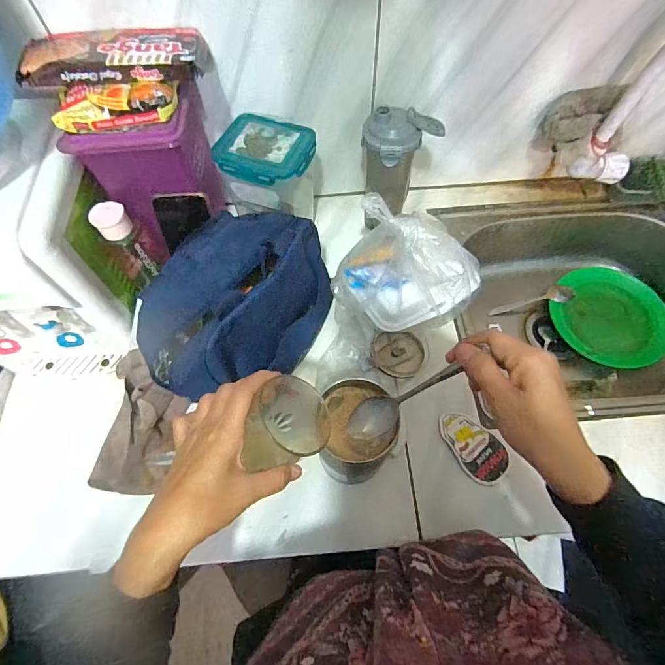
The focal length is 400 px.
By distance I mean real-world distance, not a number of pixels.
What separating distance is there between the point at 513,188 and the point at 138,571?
2.610 ft

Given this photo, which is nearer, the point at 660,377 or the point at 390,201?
the point at 390,201

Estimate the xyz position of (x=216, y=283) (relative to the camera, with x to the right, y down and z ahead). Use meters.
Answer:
(-0.143, -0.060, 0.491)

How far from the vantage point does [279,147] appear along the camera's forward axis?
0.541 metres

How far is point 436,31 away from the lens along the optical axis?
0.521 meters

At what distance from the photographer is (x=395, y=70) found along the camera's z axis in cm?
55.9

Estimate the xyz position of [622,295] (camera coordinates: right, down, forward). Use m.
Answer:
(0.574, -0.073, 0.788)

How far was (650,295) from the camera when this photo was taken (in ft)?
2.502

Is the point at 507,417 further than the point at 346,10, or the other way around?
the point at 346,10

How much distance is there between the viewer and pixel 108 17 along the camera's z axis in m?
0.480

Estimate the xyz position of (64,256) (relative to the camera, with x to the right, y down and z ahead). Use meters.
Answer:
(-0.328, -0.093, 0.488)

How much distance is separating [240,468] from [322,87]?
533mm

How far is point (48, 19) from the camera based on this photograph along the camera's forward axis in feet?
1.556

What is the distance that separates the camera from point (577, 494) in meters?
0.264

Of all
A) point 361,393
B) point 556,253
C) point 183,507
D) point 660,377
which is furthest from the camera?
point 556,253

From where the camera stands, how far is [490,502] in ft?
1.660

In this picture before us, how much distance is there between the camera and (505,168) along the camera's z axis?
0.712 metres

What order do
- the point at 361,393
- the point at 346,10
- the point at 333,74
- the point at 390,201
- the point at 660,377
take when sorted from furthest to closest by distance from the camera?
the point at 660,377 > the point at 390,201 > the point at 333,74 > the point at 346,10 > the point at 361,393

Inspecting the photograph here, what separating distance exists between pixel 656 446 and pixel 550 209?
444 millimetres

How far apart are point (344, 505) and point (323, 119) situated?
56.5 centimetres

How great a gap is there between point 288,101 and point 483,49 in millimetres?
279

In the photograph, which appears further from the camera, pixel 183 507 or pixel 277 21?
pixel 277 21

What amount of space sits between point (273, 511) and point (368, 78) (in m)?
0.605
